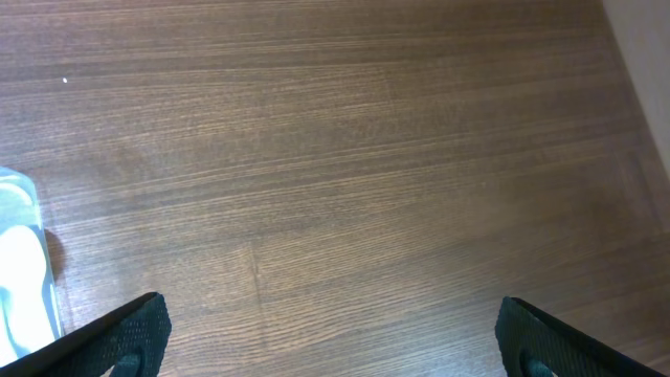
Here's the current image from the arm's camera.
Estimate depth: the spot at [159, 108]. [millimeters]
Around 311 millimeters

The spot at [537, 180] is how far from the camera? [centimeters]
Around 37 centimeters

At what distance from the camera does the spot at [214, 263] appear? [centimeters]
Around 30 centimeters

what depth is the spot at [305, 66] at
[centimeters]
Around 34 centimeters

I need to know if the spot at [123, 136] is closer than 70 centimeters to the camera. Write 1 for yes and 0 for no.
1

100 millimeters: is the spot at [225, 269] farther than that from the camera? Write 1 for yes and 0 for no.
1

